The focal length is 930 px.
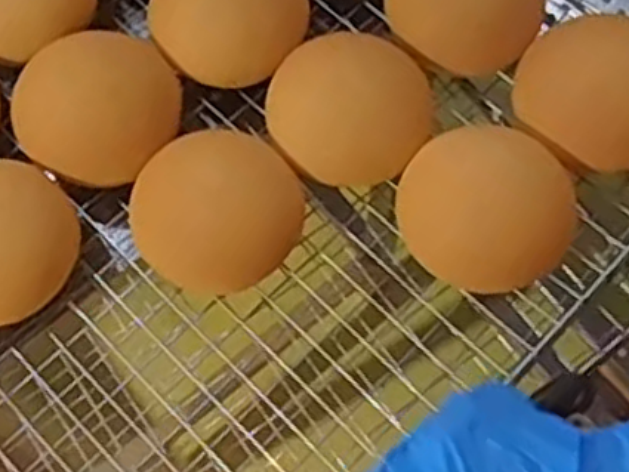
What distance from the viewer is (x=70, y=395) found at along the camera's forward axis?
534 millimetres

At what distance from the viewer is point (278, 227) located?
1.701ft

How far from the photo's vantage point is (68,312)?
0.538 metres

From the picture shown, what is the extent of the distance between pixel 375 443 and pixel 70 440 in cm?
17.0

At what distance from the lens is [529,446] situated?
36.2 cm

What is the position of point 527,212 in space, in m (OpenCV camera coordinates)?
(0.120, -0.014, 0.525)

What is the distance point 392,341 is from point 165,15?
0.242 m

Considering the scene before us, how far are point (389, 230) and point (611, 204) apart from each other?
131mm

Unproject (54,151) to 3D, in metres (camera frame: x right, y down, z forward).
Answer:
(-0.152, -0.049, 0.538)

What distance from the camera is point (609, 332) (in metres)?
0.523

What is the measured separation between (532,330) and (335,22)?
241mm

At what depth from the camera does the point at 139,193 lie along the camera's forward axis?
20.35 inches

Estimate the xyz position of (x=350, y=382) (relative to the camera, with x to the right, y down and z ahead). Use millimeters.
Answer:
(20, 82, 523)

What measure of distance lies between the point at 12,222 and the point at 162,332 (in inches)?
4.10

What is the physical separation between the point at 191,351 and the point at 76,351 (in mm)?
67

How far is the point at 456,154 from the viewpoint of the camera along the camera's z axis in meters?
0.537

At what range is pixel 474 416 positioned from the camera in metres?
0.375

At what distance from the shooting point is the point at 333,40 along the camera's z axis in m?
0.554
